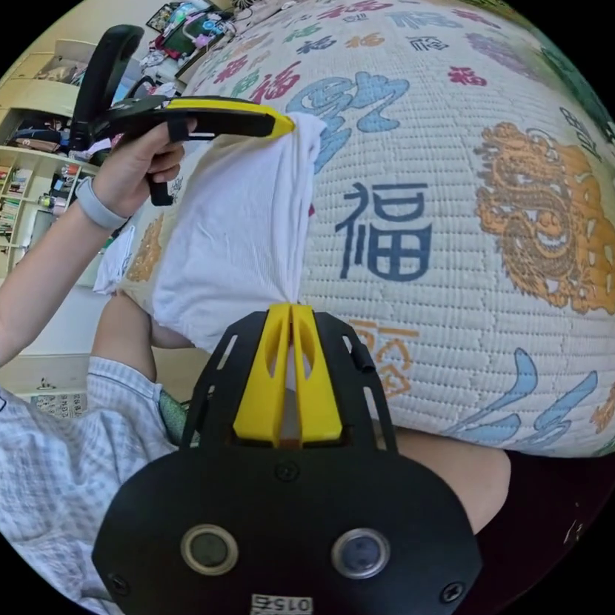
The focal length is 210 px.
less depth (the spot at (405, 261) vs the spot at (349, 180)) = spot at (405, 261)
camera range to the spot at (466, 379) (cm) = 11.2
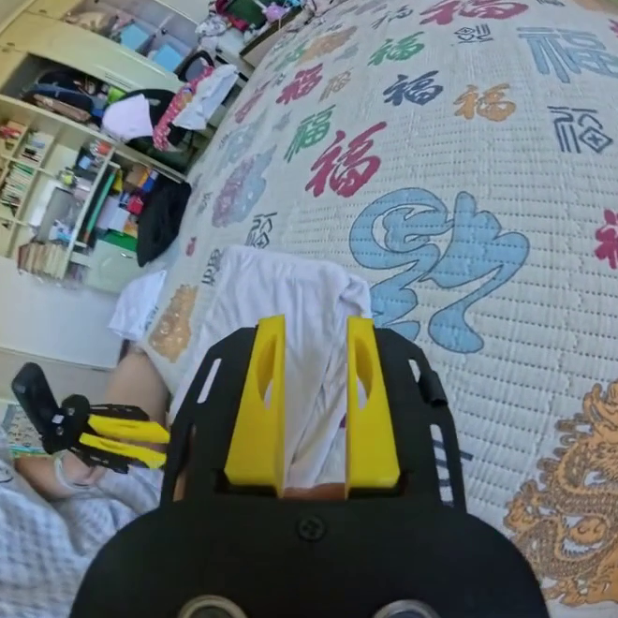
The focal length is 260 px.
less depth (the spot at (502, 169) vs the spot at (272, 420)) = spot at (272, 420)
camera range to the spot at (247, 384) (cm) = 8.2
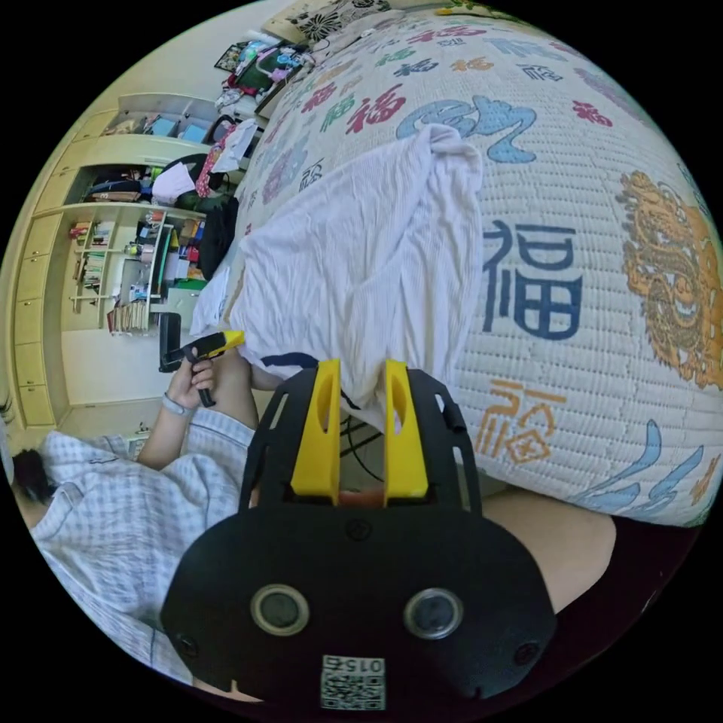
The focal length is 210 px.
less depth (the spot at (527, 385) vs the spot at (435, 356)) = spot at (527, 385)
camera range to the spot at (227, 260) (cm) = 53.8
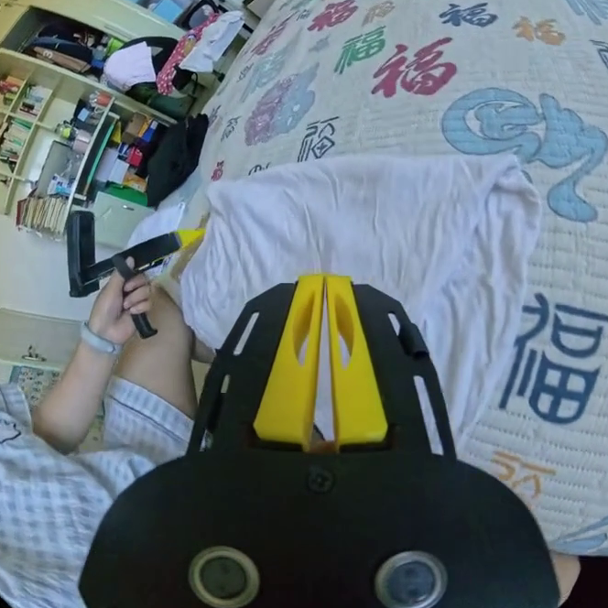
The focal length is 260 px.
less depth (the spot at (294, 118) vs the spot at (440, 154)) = spot at (440, 154)
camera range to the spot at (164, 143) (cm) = 57.6
